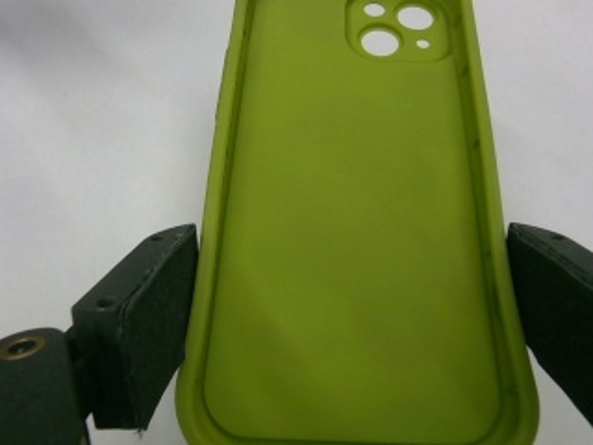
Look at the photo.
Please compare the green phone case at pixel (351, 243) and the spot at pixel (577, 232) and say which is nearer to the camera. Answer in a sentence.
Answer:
For the green phone case at pixel (351, 243) versus the spot at pixel (577, 232), closer to the camera is the green phone case at pixel (351, 243).
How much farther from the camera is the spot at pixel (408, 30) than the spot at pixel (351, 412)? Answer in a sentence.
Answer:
The spot at pixel (408, 30) is more remote from the camera than the spot at pixel (351, 412) by 4.3 cm.
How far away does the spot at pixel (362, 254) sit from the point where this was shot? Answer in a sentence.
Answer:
In this image, the depth of the spot at pixel (362, 254) is roughly 8.8 cm.
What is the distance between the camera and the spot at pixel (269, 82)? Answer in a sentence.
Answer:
Measured from the camera, the spot at pixel (269, 82) is 10.7 cm away.
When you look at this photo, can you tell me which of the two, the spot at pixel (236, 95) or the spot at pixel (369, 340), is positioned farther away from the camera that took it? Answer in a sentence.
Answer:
Given the spot at pixel (236, 95) and the spot at pixel (369, 340), the farther one from the lens is the spot at pixel (236, 95).
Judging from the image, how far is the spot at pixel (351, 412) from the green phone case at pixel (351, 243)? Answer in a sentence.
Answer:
The distance from the spot at pixel (351, 412) to the green phone case at pixel (351, 243) is 3.4 cm.
